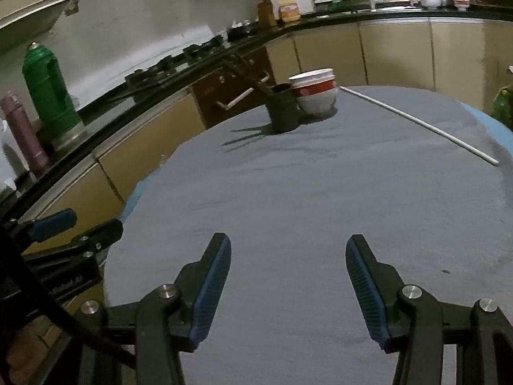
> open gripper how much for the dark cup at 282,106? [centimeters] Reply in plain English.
The breadth of the dark cup at 282,106 is about 7.2 cm.
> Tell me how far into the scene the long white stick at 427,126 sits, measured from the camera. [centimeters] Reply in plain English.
Measured from the camera, the long white stick at 427,126 is 52.1 cm away.
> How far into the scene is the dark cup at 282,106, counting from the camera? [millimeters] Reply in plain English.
Relative to the camera, the dark cup at 282,106 sits at a depth of 632 mm.
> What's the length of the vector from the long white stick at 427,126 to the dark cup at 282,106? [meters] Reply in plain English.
The distance separating the long white stick at 427,126 and the dark cup at 282,106 is roughly 0.335 m.
